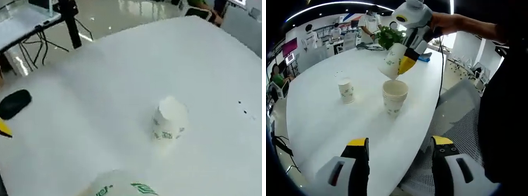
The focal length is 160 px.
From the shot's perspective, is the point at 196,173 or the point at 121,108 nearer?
the point at 196,173

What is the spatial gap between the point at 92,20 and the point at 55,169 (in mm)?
2925

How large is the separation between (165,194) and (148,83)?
0.268 meters

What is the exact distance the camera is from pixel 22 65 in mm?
1705

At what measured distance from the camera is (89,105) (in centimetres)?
36.5

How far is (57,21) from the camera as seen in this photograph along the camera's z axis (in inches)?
15.08

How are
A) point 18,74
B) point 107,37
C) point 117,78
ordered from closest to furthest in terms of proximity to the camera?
1. point 117,78
2. point 107,37
3. point 18,74

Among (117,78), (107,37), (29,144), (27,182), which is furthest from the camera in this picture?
(107,37)

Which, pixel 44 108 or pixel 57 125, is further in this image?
pixel 44 108

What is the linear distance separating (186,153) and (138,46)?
15.23 inches

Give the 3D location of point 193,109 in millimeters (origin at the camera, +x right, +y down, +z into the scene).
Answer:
(155, 19, 381)

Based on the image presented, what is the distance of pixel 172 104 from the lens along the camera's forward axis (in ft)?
0.899

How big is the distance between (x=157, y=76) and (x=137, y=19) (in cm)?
266.5

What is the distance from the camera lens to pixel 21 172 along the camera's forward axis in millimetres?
244

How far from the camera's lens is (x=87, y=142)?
0.992 ft

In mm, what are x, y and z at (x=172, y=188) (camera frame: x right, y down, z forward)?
(82, 153, 255)

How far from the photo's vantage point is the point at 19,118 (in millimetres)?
332

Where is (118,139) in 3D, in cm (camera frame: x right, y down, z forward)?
(-2.4, 8.1, 31.1)

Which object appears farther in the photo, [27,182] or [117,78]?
[117,78]

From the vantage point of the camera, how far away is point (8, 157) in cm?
26.1

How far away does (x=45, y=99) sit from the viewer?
376 millimetres

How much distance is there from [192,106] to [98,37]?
210.6 centimetres

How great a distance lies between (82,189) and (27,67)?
1.915m
